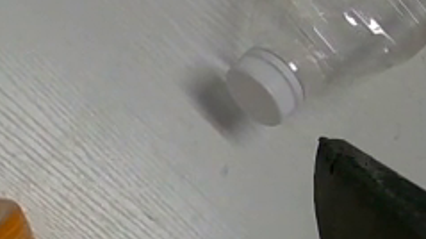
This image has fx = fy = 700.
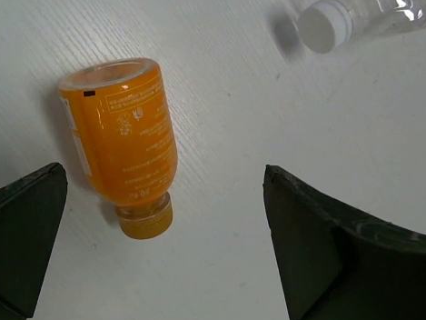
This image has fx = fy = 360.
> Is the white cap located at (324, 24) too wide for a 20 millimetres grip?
yes
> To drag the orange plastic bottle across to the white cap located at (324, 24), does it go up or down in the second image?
up
